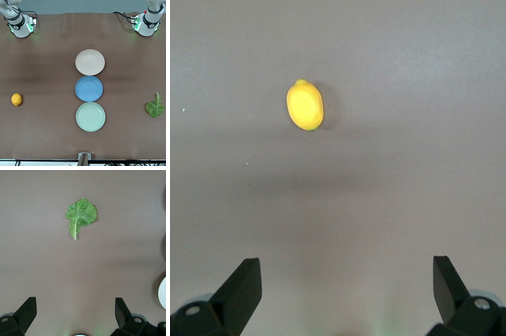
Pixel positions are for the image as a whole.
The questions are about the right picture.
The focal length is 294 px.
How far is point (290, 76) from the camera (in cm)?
54.7
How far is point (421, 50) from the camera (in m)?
0.525
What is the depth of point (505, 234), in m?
0.595
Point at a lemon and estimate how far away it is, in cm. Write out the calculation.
Position in the image: (305, 105)
Edges: (305, 80), (305, 129)
Size in pixels = 129 - 80 = 49 px
Physical size ≈ 8.6 cm
Distance = focal length · physical size / size in pixels = 294 · 8.6 / 49 = 51.6 cm
